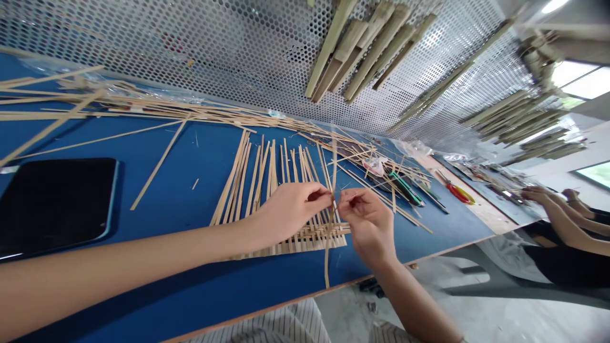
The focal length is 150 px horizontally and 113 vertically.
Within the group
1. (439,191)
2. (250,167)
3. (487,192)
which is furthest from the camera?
(487,192)

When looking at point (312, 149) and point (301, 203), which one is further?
point (312, 149)

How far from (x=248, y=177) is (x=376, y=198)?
22.5 centimetres

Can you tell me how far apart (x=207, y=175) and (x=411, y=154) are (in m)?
0.864

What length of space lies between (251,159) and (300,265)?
0.259 metres

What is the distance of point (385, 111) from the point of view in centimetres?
62.5

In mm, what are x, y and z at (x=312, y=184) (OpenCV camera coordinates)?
(6, 22, 183)

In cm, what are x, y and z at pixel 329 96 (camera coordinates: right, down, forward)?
(7.5, -33.6, 50.7)

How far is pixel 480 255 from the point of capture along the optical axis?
1.159m

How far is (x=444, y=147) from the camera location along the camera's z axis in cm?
119.2

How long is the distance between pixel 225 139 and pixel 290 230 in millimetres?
311

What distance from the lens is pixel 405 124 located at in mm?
717

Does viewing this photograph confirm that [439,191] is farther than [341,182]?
Yes

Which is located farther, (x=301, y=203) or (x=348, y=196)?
(x=348, y=196)

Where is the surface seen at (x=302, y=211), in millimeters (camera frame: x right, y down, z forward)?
(-5, 57, 157)

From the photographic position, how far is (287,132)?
457 mm

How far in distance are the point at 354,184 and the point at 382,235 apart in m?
0.232

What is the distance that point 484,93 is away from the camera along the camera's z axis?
0.630m

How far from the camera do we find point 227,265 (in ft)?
0.582

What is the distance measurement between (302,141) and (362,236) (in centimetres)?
37.0

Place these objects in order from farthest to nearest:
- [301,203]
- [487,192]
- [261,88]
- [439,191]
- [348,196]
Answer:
1. [487,192]
2. [439,191]
3. [261,88]
4. [348,196]
5. [301,203]

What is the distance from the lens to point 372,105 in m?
0.581

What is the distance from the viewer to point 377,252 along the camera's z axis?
0.533 ft
